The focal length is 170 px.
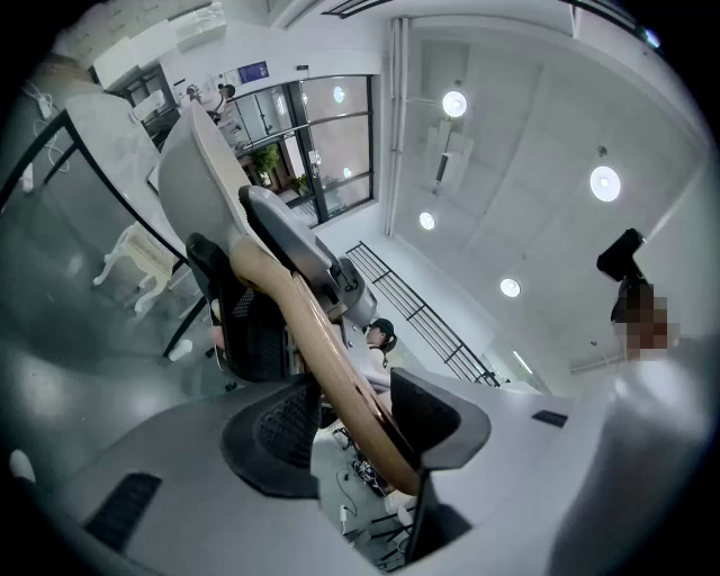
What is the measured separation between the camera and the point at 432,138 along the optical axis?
2.68 metres

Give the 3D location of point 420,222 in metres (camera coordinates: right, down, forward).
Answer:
(1.857, -1.923, 4.601)

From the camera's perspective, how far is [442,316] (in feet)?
13.20

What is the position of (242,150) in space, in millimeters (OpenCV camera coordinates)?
(-1761, -2140, 1904)

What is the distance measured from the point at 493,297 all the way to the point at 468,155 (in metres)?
3.49

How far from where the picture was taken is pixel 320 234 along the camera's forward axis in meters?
4.24

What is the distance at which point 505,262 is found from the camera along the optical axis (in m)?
3.24

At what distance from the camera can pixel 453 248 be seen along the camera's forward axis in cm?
419.3

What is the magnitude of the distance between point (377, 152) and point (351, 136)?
0.75 metres

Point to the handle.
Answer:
[327,366]

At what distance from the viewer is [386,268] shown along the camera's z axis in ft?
15.66

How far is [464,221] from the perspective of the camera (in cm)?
358.4

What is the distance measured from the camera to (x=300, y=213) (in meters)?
3.83

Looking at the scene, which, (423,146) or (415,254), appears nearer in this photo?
(423,146)

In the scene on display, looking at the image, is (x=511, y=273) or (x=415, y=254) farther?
(x=415, y=254)

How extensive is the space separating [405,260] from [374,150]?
309.4 centimetres

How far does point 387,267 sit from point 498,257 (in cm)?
289.0
